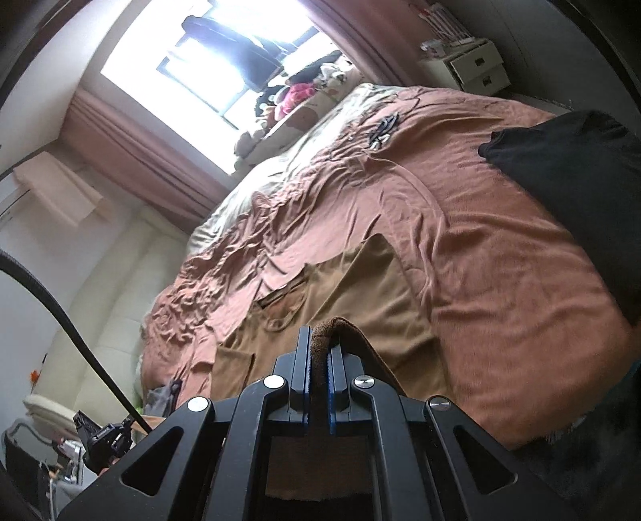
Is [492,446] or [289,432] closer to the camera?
[492,446]

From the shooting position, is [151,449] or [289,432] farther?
[289,432]

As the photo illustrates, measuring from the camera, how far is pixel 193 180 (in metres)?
1.439

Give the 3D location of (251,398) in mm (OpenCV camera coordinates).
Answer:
(-20, 41, 72)

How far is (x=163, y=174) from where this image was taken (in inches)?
53.26

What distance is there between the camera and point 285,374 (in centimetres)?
8.9

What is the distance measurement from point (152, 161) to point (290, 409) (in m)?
1.747

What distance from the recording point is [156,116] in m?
1.172

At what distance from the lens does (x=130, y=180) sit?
1310 millimetres

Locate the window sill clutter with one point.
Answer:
(297,96)

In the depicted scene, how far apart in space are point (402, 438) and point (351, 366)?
42 millimetres

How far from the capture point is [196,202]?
1.533 meters

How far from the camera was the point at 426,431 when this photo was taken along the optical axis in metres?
0.062

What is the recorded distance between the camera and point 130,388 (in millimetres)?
850

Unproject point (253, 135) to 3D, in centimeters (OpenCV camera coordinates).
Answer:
(-36.7, -79.8, 133.4)

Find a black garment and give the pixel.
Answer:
[569,160]

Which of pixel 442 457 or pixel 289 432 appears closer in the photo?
pixel 442 457

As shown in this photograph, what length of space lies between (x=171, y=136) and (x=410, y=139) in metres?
1.482

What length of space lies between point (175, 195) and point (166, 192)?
72mm
